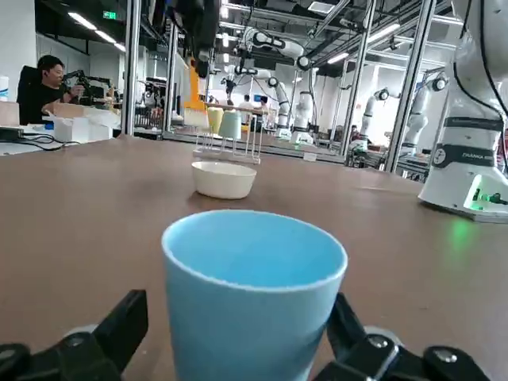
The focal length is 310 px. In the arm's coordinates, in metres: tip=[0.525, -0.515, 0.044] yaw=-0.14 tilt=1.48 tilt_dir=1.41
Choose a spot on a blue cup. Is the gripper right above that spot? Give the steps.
Blue cup: at (255, 277)
Spot straight below the gripper: (229, 373)
Error right in the picture: about 0.007 m
Error up in the picture: about 0.008 m
Picture right, in the arm's axes = (cos(yaw), sin(yaw)) = (cos(-0.14), sin(-0.14)) = (0.990, -0.140)
Picture up, in the arm's axes = (-sin(yaw), cos(yaw)) = (0.140, 0.990)
Move = error right * picture right + error up * picture up = 0.007 * (0.990, -0.140) + 0.008 * (0.140, 0.990) = (0.008, 0.007) m
Target = tip + move = (0.525, -0.515) + (0.008, 0.007) = (0.533, -0.508) m
Length of the move = sqrt(0.008^2 + 0.007^2) = 0.011 m
Lined up (within 0.02 m)? 0.011 < 0.02, so yes
